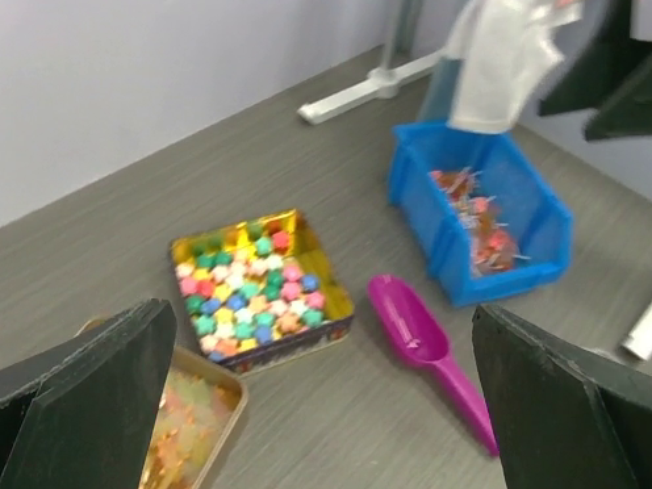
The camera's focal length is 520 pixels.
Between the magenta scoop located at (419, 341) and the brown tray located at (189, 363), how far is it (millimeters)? 252 mm.
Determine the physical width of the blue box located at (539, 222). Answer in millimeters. 171 mm.
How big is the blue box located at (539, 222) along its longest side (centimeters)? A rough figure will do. 26 cm.
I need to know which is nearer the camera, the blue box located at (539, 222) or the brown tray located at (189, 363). The brown tray.
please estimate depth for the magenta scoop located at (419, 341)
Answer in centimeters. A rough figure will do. 58 cm.
